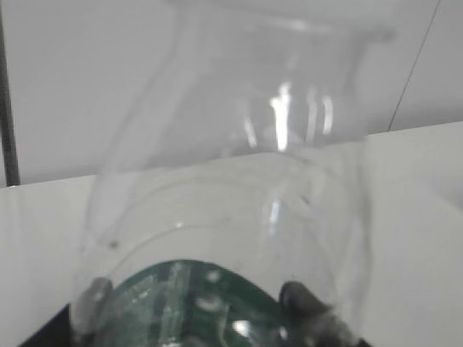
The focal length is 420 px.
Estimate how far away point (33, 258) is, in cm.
22.4
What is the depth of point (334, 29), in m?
0.36
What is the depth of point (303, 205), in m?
0.31
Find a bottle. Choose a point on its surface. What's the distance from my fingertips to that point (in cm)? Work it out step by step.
Where the fingertips would meet: at (198, 299), depth ≈ 12.0 cm
Bottle: at (229, 197), depth ≈ 30.0 cm
Ahead = object depth − fingertip depth = 30.0 − 12.0 = 18.0 cm
Right of the fingertips ≈ 2.6 cm
Down from the fingertips ≈ -2.6 cm
Total distance = √(ahead² + right² + down²) = √(18.0² + 2.6² + (-2.6)²) = 18.4 cm
